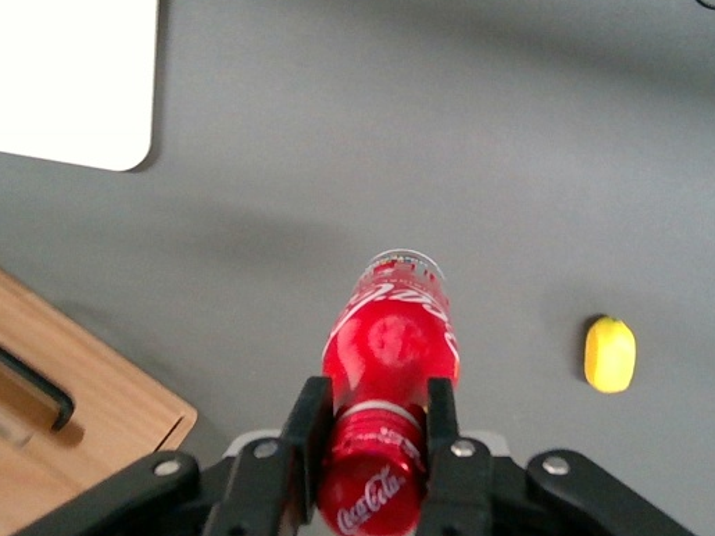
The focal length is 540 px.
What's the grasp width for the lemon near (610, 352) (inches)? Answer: About 2.2 in across.
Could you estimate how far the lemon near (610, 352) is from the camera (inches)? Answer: The depth is 21.5 in.
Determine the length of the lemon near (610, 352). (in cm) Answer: Approximately 8.2 cm.
